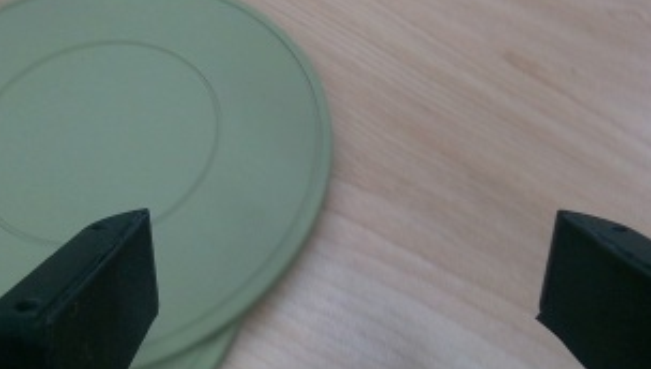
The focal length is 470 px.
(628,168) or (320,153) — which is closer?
(320,153)

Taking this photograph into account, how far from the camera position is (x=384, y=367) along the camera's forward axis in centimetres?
14.5

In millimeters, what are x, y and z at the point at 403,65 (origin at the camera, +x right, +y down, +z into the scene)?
(33, -51, 202)

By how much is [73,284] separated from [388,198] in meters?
0.122

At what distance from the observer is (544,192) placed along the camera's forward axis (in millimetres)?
178

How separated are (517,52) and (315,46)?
0.089m

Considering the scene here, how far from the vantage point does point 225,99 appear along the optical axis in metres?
0.169

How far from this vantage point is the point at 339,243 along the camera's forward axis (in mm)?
163

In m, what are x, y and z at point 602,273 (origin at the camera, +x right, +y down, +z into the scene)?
(0.046, 0.015, 0.078)

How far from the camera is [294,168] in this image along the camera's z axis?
159 millimetres

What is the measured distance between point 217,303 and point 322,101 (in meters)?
0.081

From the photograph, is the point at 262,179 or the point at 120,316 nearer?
the point at 120,316

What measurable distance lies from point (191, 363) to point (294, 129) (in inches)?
3.30

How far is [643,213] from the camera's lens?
0.176 m

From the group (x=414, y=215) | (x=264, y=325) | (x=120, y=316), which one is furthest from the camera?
(x=414, y=215)

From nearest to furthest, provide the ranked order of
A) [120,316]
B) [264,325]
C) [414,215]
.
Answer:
1. [120,316]
2. [264,325]
3. [414,215]

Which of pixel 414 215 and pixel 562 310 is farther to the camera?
pixel 414 215

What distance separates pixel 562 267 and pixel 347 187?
0.093m

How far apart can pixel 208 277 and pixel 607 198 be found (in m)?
0.148

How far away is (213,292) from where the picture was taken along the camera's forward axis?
5.54 inches

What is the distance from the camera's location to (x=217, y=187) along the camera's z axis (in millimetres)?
155

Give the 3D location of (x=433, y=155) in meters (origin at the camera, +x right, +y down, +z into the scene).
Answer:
(0.041, -0.011, 0.182)

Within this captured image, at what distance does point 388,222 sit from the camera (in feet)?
0.550
